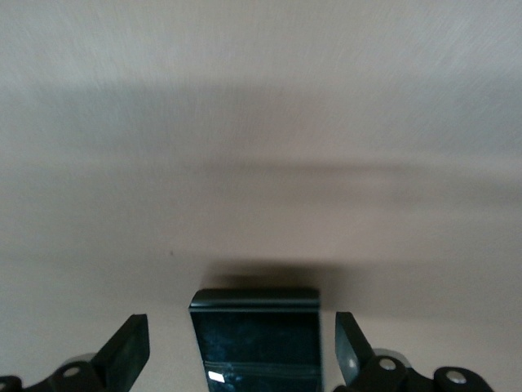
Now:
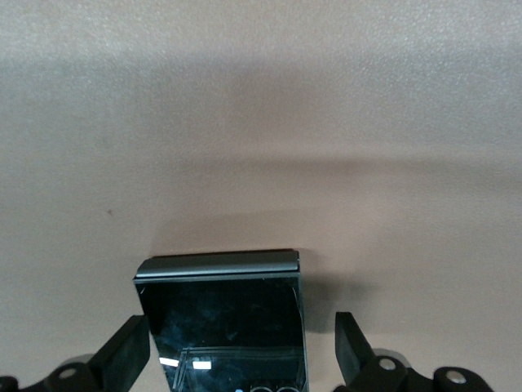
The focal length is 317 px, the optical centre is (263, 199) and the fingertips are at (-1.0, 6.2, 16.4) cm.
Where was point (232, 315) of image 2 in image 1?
[265, 339]
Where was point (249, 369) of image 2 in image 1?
[277, 385]
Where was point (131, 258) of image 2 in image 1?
[186, 289]
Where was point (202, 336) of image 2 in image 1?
[240, 355]
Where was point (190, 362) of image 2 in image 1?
[228, 376]
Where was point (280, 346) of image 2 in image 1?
[303, 366]
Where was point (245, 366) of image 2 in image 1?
[273, 382]
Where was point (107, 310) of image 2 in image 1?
[163, 328]
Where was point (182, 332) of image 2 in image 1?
[224, 352]
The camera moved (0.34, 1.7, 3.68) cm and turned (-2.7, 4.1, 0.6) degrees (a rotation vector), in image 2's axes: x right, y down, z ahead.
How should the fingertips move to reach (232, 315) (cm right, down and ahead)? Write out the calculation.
Match in image 1: (265, 339)
Lens distortion: small
Without the rotation = (265, 339) rotated by (2.7, -4.1, -0.6) degrees = (244, 322)
Parallax in x = 244 − 232 = 12 px
Pixels from centre = 244 − 263 = -19 px
Depth = (focal length × move right − pixels from centre × move ahead) / parallax = (317 × 0.34 − (-19) × 3.68) / 12 = (107.78 − (-69.92)) / 12 = 177.7 / 12 = 14.8 cm
Right of the camera = (x − centre x) × depth / focal length = (232 − 263) × 14.8 / 317 = -1.4 cm
Down from the camera = (y − centre y) × depth / focal length = (315 − 199) × 14.8 / 317 = 5.4 cm
Offset = (right, down, depth) − fingertips = (-1.4, 5.4, 14.8) − (-1.0, 6.2, 16.4) = (-0.4, -0.8, -1.6) cm
Between the fingers? yes
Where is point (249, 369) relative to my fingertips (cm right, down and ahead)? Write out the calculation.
Match in image 1: (277, 385)
Lens distortion: small
Without the rotation = (277, 385) rotated by (2.7, -4.1, -0.6) degrees = (256, 365)
Parallax in x = 256 − 249 = 7 px, too small to triangulate
Depth by eye ≈ 15.2 cm
Right of the camera = (x − centre x) × depth / focal length = (249 − 263) × 15.2 / 317 = -0.7 cm
Down from the camera = (y − centre y) × depth / focal length = (369 − 199) × 15.2 / 317 = 8.2 cm
Offset = (right, down, depth) − fingertips = (-0.7, 8.2, 15.2) − (-1.0, 6.2, 16.4) = (0.3, 2.0, -1.2) cm
Between the fingers? no
